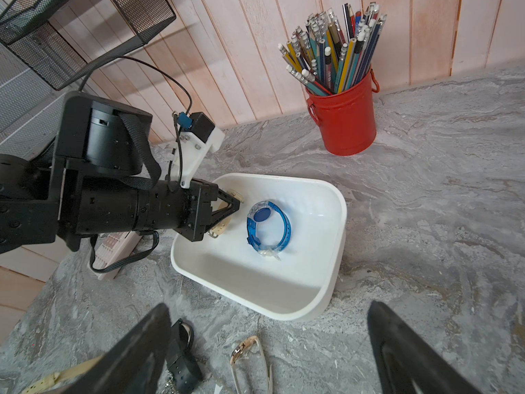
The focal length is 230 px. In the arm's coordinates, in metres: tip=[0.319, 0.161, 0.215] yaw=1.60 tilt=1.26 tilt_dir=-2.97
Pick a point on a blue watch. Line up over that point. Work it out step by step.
Blue watch: pixel (261, 209)
Going straight down, the gripper lands at: (358, 379)
Gap right in the image ≈ -0.095 m
Gap up in the image ≈ 0.198 m
Image right, in the arm's axes = (cos(yaw), sin(yaw)) = (cos(1.60), sin(1.60)) = (-0.029, 1.000)
Image up, in the arm's axes = (-sin(yaw), cos(yaw)) = (-1.000, -0.029)
Move = gap right · image right + gap up · image up = -0.095 · (-0.029, 1.000) + 0.198 · (-1.000, -0.029) = (-0.195, -0.101) m
New position = tip + move = (0.319, 0.161) + (-0.195, -0.101) = (0.124, 0.060) m
Length of the move = √((-0.195)² + (-0.101)²) = 0.220 m
Lined up to begin with (within 0.02 m)? 0.220 ≥ 0.02, so no
